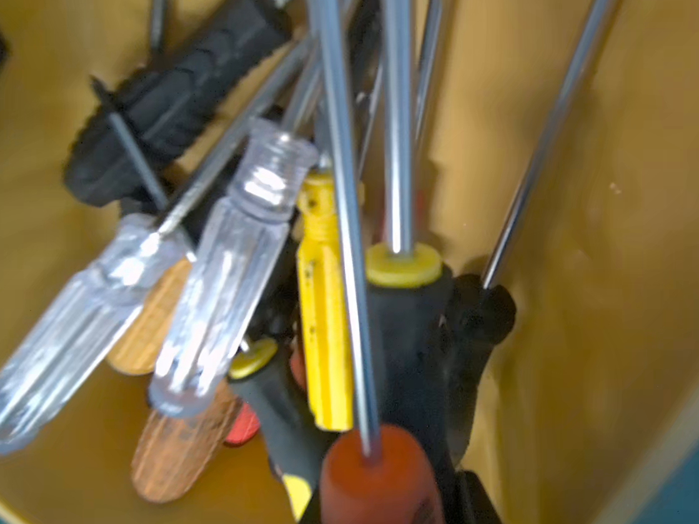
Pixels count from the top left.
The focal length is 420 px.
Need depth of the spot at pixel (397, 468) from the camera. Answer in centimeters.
6.4 cm

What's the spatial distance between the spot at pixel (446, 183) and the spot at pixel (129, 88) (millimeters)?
82 mm

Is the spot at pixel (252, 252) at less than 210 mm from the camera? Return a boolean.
true

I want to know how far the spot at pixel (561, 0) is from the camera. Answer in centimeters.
8.9 cm

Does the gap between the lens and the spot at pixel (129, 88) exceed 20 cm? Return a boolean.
false

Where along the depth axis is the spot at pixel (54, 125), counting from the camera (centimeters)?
12.5 cm

